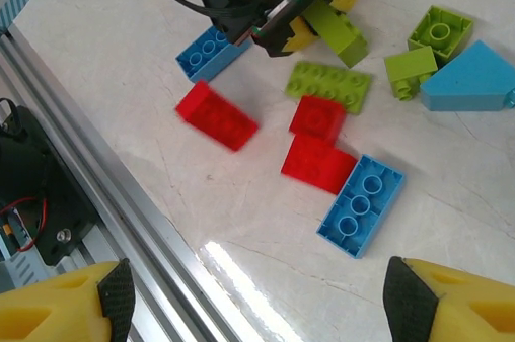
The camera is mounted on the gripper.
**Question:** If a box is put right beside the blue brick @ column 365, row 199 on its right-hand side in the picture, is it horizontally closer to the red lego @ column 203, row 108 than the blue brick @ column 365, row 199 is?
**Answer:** No.

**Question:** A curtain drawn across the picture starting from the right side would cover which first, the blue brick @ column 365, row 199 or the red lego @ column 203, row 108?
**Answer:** The blue brick.

